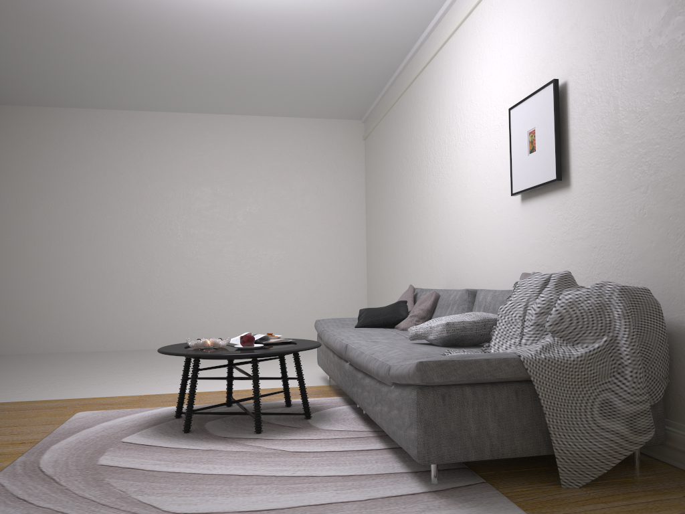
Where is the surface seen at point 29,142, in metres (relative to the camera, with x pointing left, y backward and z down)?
(4.39, -7.72, -1.50)

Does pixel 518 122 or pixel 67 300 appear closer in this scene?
pixel 518 122

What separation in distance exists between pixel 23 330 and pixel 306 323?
3621mm

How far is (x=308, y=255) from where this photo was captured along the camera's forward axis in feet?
27.6

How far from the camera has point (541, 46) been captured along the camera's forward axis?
3587 millimetres

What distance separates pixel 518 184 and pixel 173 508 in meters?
2.71

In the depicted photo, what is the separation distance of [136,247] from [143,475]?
598 centimetres

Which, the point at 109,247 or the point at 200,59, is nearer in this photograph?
the point at 200,59

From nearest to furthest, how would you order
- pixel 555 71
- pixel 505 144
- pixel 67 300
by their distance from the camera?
1. pixel 555 71
2. pixel 505 144
3. pixel 67 300

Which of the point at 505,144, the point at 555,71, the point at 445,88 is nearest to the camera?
the point at 555,71

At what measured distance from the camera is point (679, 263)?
2.47 metres

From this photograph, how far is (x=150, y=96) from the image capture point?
7418 millimetres

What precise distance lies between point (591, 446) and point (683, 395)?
529 mm

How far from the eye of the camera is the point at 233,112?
816 cm

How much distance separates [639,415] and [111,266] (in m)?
7.16

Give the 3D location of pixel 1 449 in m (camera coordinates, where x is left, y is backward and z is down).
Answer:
(1.81, -2.94, 0.95)

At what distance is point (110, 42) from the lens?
5800 millimetres

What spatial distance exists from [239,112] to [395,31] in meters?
3.22

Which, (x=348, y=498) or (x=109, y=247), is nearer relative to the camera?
(x=348, y=498)

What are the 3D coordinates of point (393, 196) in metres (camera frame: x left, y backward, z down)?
(-0.32, -7.08, -0.73)

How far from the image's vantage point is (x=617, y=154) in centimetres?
288

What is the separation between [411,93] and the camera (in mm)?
6284

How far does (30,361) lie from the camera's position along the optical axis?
22.3 ft
